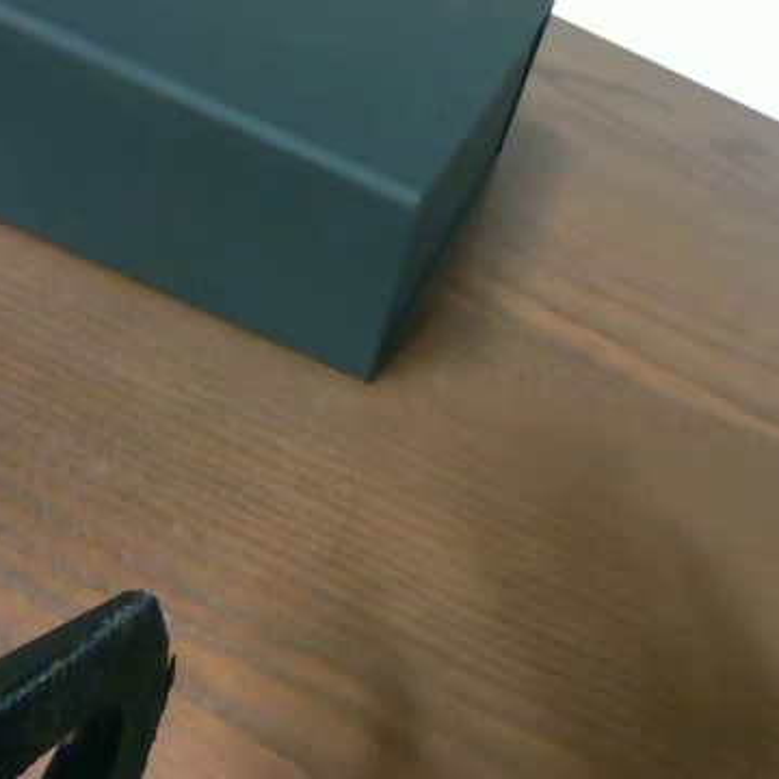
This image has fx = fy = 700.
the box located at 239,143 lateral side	Left.
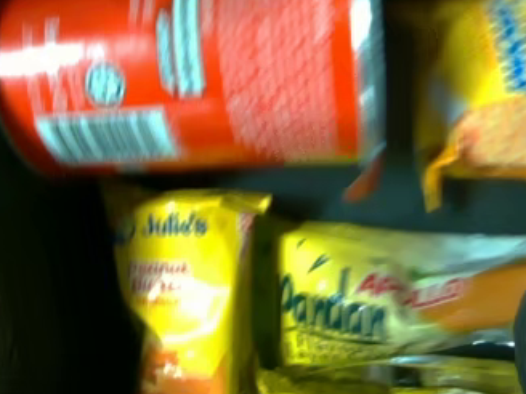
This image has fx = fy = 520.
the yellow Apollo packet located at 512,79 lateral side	Right.
